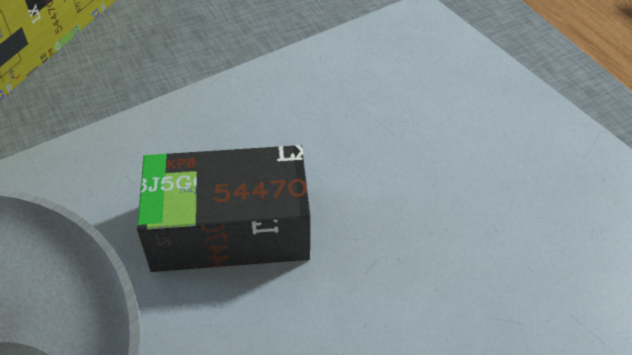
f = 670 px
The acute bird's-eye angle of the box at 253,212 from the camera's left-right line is 6°.
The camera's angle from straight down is 40°.
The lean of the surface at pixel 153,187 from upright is 90°.
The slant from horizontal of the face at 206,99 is 0°.
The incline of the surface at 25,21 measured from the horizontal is 90°.
